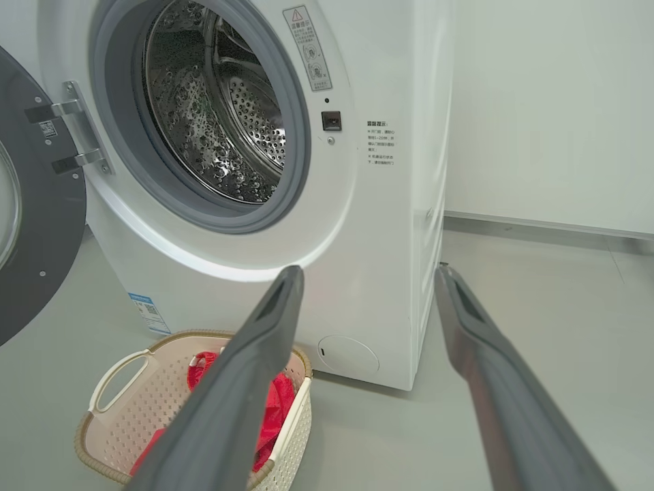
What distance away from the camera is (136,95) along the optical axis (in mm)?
499

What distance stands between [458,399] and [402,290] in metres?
0.262

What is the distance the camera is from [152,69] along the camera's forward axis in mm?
509

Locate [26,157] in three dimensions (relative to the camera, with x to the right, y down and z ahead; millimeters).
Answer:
(-374, -109, 434)

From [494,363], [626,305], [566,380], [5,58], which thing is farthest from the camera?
[626,305]

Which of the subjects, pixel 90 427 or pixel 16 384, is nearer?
pixel 90 427

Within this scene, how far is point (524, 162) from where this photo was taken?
0.793 metres

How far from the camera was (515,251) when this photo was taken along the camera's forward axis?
0.877 meters

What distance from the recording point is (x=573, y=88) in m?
0.669

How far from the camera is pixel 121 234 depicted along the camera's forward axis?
58.0 cm

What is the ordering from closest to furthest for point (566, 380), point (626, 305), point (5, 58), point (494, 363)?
point (494, 363) → point (5, 58) → point (566, 380) → point (626, 305)

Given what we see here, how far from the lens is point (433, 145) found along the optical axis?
0.434m

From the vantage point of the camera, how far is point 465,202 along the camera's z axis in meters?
0.914

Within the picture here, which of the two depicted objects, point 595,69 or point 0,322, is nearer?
point 0,322

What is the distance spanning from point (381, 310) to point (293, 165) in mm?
222

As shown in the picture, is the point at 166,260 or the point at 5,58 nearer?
the point at 5,58

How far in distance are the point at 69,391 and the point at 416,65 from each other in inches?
32.33

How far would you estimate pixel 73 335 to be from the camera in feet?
2.688

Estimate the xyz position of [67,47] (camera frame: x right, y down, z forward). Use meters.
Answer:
(-0.330, -0.251, 0.435)

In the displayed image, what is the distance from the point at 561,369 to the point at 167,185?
2.388ft

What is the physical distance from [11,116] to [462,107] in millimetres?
813

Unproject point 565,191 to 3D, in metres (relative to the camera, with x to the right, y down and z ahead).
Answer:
(0.594, -0.134, 0.789)

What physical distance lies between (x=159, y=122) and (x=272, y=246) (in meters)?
0.276
